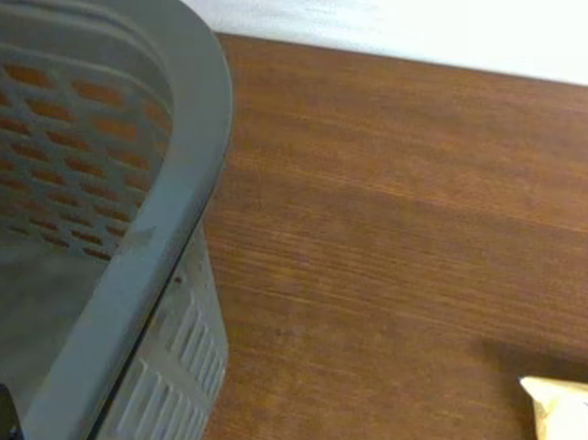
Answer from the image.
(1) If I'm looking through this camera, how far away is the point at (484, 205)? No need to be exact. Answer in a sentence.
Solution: In camera coordinates, the point at (484, 205) has a depth of 19 in.
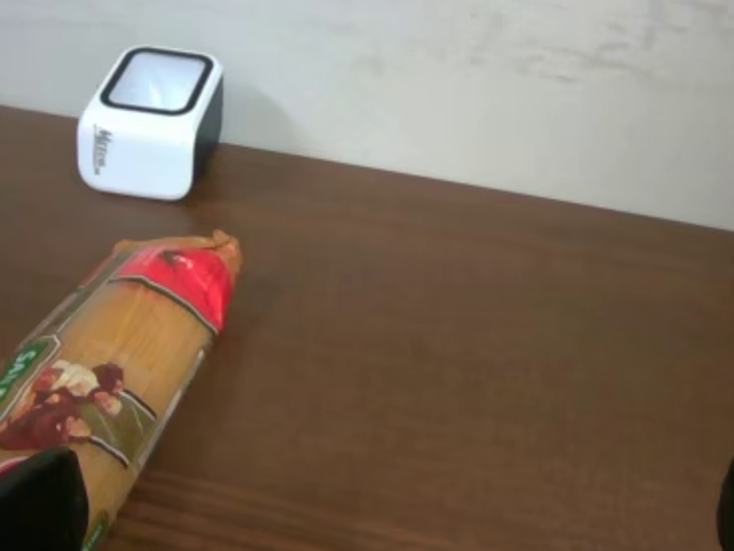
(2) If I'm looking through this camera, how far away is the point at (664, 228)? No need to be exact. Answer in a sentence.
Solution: In camera coordinates, the point at (664, 228) has a depth of 23 in.
